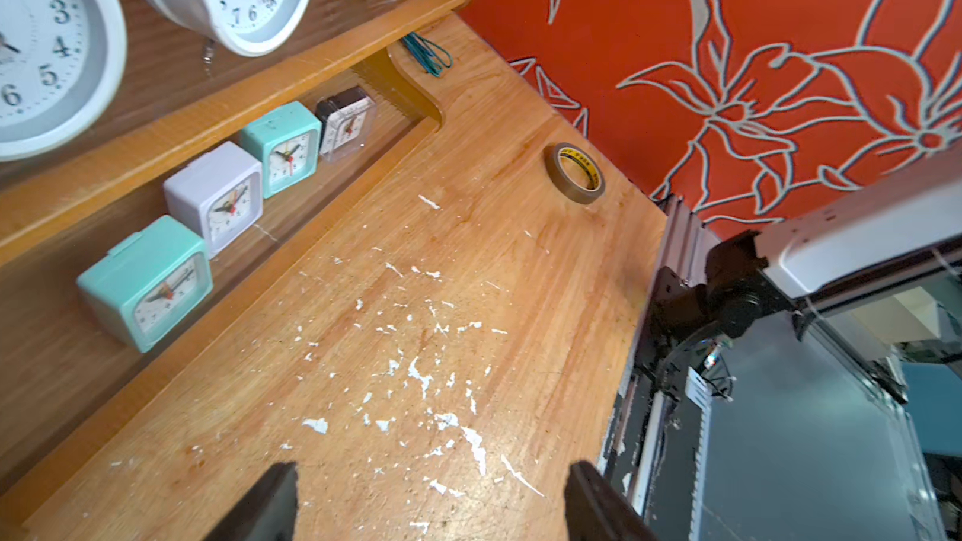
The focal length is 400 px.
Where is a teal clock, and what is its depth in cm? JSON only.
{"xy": [149, 281], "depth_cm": 22.7}
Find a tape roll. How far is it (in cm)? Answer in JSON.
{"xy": [563, 150], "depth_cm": 63.0}
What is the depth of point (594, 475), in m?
0.091
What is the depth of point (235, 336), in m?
0.306
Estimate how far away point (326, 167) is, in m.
0.414
